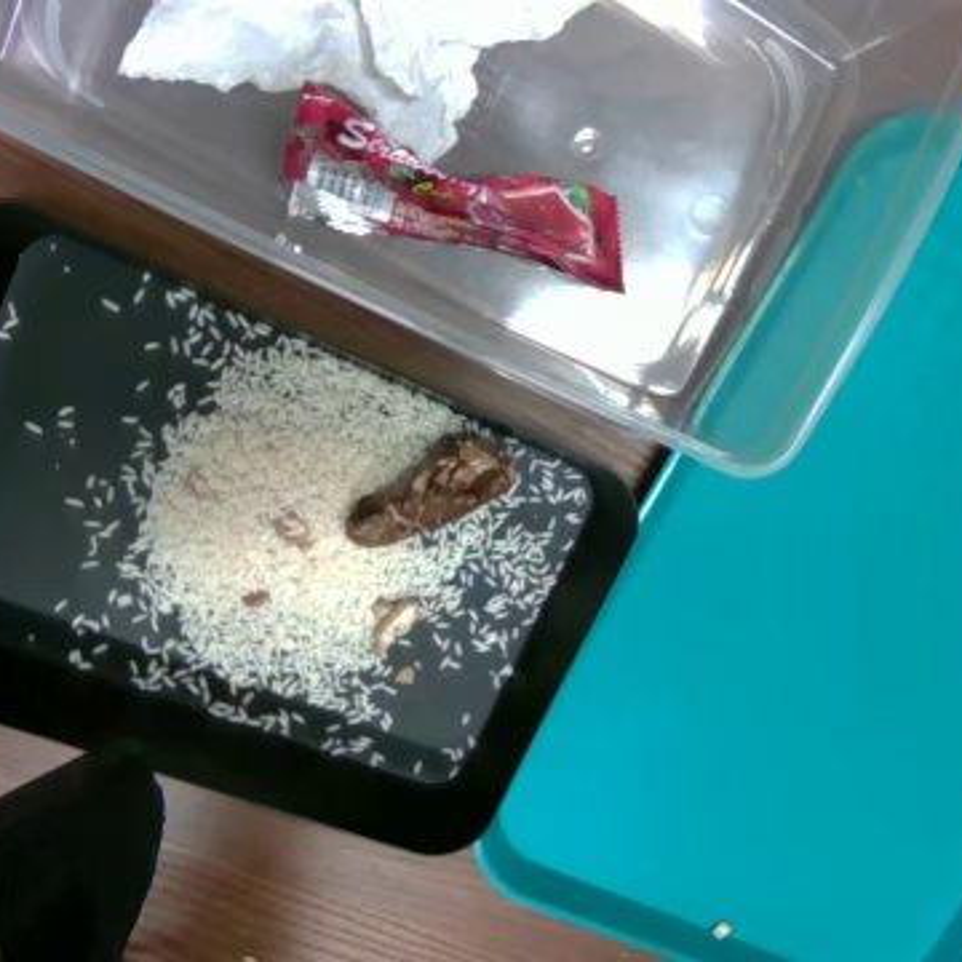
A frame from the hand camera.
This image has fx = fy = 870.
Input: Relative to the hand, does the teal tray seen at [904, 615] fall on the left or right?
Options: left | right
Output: right
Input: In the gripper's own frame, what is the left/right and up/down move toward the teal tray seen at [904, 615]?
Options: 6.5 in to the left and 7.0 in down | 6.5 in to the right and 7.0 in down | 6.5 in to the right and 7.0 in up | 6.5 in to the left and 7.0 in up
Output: 6.5 in to the right and 7.0 in down
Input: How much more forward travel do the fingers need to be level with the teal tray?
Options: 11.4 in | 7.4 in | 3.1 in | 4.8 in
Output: 11.4 in
